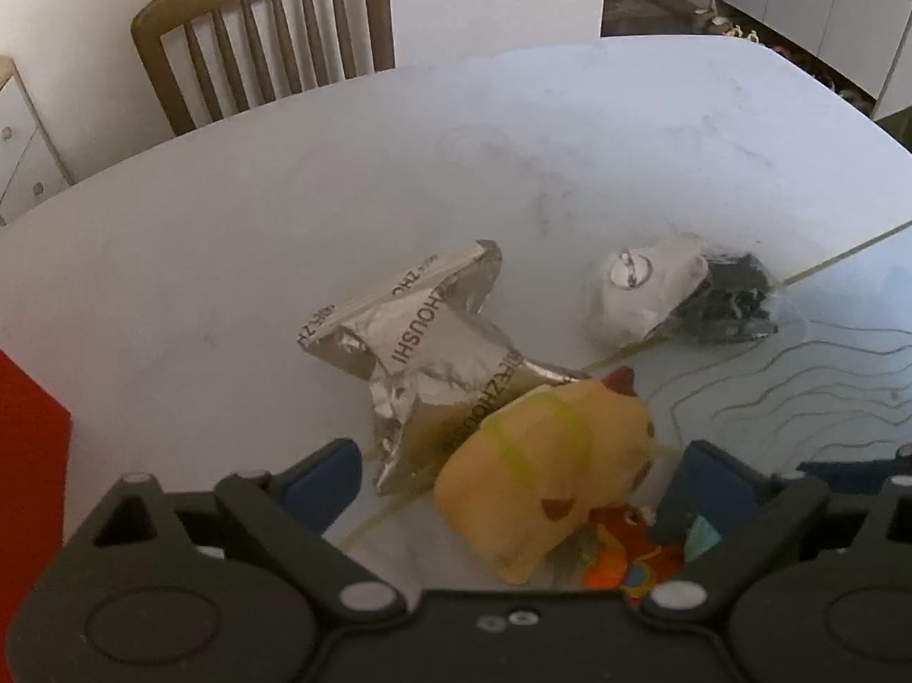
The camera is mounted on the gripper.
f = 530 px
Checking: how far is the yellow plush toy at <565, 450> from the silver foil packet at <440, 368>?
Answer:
2.1 in
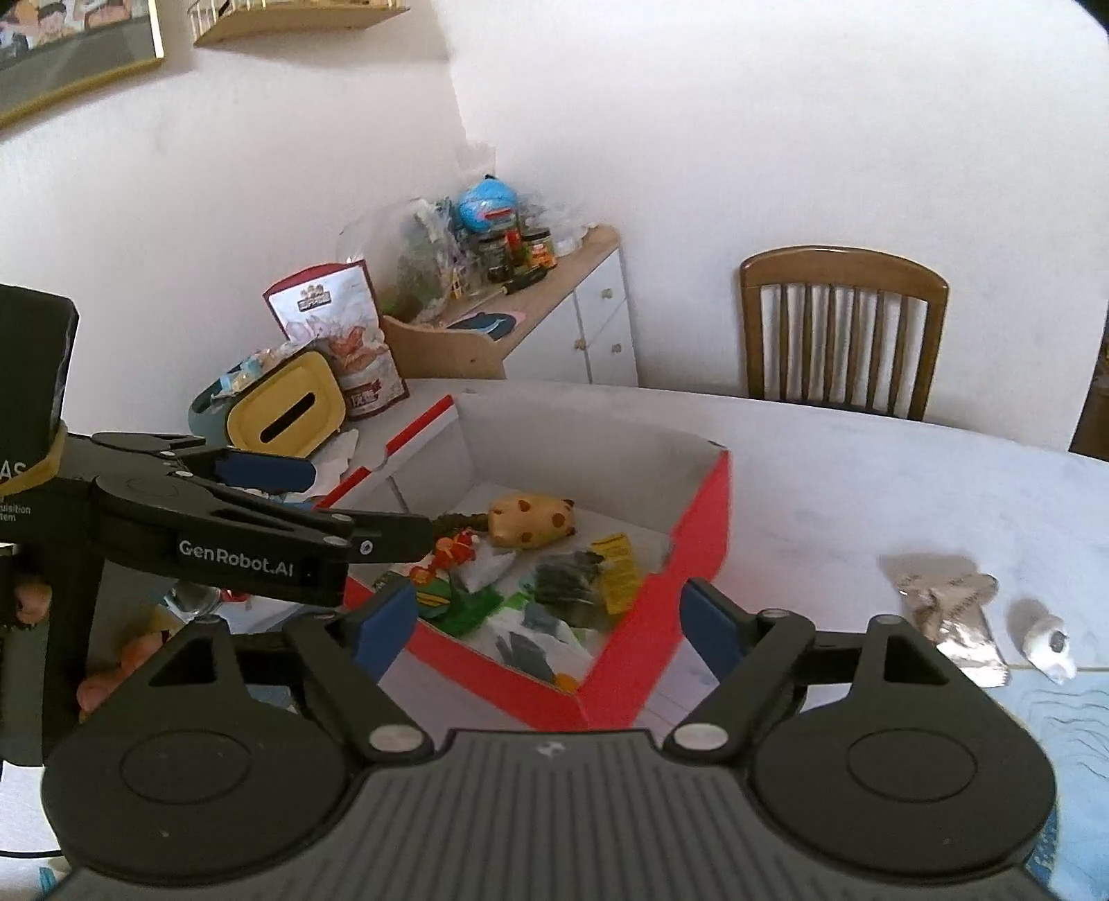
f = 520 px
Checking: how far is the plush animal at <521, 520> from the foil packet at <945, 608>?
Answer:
13.3 in
